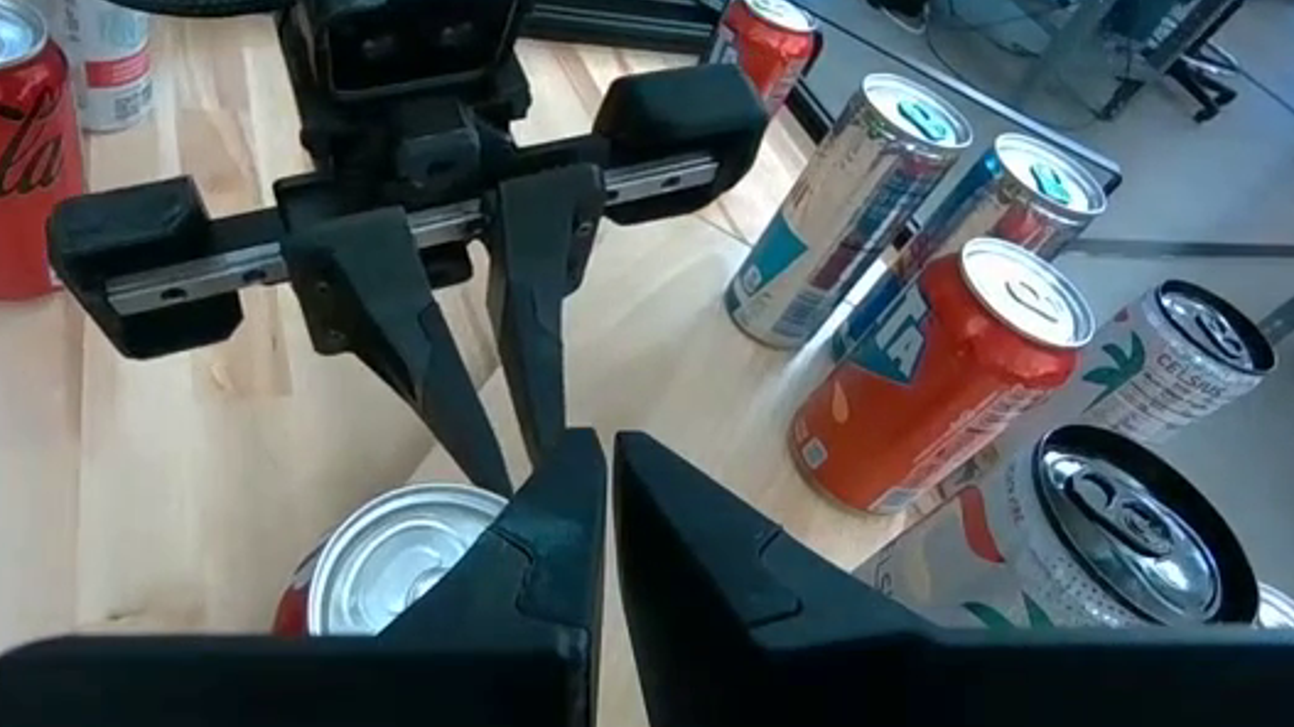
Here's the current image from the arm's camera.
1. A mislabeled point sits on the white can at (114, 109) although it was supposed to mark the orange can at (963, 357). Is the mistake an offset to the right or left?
left
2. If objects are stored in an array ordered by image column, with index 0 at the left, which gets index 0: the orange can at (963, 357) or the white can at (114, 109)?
the white can
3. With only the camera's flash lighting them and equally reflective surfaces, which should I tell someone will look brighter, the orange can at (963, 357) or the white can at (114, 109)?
the orange can
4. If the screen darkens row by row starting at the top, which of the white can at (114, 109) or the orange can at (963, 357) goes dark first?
the white can
